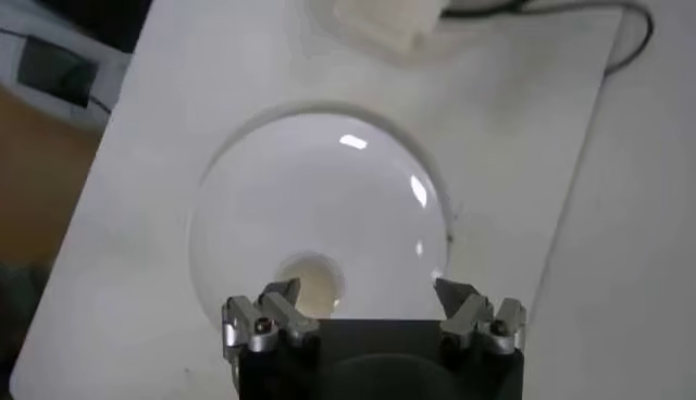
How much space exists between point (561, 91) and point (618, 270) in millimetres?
256

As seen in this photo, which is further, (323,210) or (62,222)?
(62,222)

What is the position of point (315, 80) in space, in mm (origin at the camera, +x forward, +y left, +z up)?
(445, 45, 151)

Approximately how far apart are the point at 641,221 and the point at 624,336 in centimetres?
15.9

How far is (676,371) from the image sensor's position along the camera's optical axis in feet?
1.626

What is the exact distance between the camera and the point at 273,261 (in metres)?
0.433

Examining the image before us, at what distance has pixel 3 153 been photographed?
42.05 inches

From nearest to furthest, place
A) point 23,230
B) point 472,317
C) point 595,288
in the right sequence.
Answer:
point 472,317, point 595,288, point 23,230

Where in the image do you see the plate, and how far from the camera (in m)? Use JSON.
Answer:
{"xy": [359, 205], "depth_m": 0.446}

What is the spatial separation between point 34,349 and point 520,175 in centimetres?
63.1

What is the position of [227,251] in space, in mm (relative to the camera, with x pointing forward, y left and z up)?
(423, 148, -60)

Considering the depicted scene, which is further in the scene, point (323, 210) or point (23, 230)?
point (23, 230)

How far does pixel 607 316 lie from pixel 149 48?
68.0cm

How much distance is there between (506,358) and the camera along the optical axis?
0.141 m

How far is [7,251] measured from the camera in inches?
42.70

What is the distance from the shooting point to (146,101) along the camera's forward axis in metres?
0.418

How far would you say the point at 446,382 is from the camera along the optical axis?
0.124 m

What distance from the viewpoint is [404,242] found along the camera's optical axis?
0.444m
